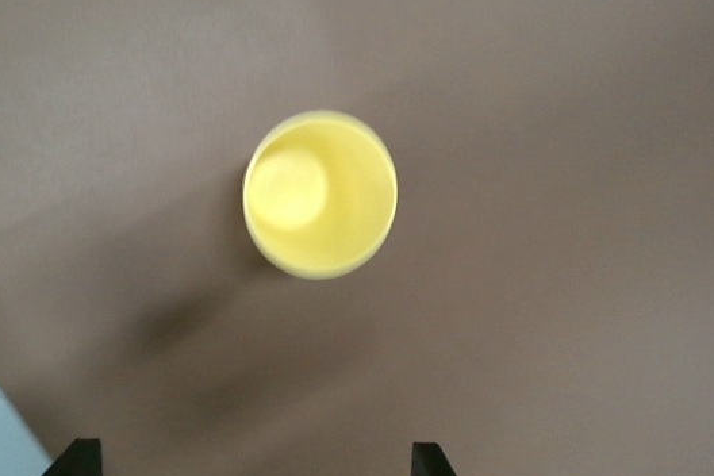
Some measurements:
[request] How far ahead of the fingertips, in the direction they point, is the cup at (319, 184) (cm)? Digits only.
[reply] 16.1
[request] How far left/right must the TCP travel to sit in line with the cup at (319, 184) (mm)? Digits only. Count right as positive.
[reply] 27
